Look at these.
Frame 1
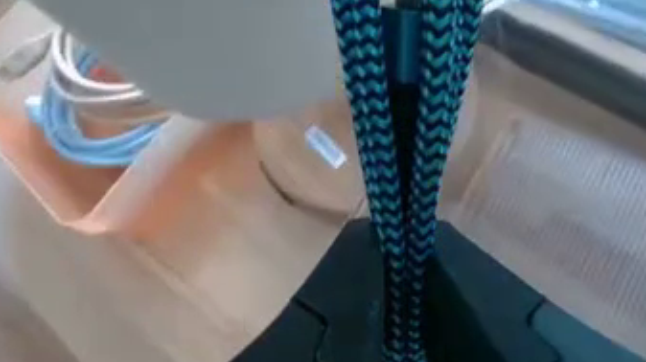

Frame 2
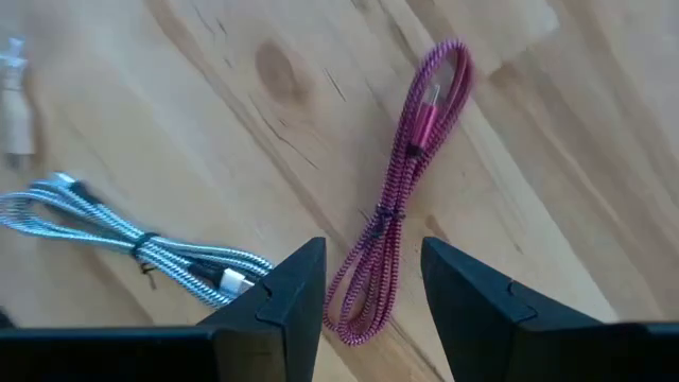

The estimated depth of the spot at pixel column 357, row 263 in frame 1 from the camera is 0.087 metres.
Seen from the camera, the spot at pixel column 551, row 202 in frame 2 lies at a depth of 0.155 metres.
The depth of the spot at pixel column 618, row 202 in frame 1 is 0.339 metres.
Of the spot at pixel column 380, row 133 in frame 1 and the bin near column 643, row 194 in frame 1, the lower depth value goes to the spot at pixel column 380, row 133 in frame 1.
